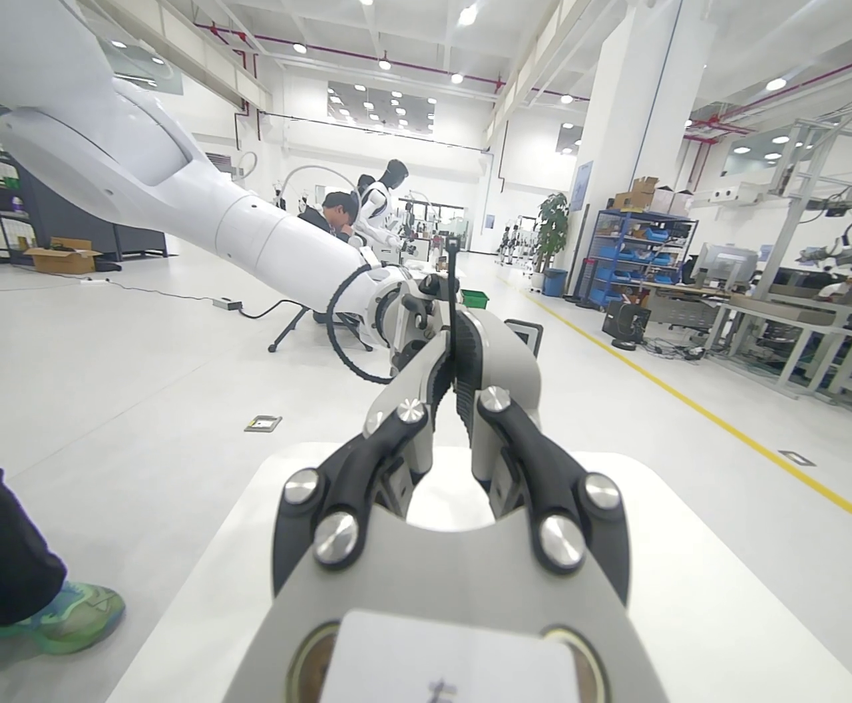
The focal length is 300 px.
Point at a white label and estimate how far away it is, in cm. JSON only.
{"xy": [386, 658], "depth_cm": 4.4}
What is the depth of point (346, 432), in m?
1.483
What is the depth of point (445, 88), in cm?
615.9
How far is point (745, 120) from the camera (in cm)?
533.0
